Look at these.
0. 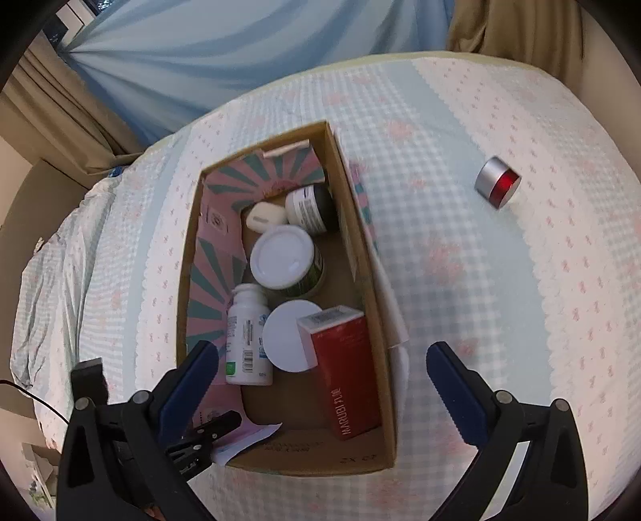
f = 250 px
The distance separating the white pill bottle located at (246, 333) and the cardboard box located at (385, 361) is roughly 14 cm.
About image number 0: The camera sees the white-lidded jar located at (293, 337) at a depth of 21 cm.
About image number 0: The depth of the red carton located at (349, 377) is 16 cm.
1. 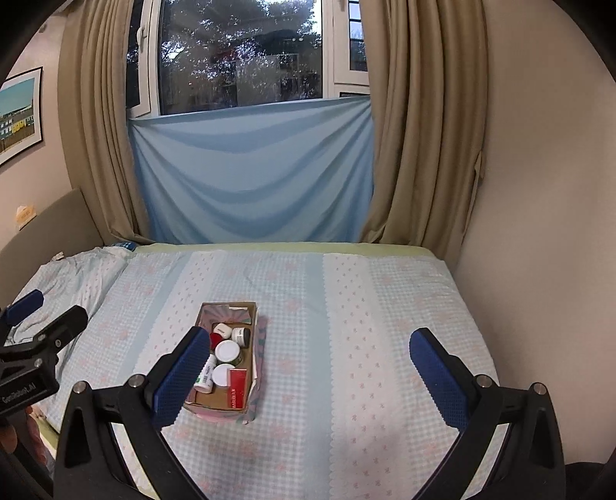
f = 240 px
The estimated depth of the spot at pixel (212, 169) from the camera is 106 cm.
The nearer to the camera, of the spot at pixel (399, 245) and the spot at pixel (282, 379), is the spot at pixel (282, 379).
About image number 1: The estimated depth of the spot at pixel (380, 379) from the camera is 55 cm.
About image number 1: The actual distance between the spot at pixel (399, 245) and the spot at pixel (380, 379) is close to 68 cm.
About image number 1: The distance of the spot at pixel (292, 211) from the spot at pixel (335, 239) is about 29 cm.
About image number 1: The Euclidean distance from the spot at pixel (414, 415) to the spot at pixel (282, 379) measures 36 cm.
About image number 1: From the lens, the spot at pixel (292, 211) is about 119 cm away.
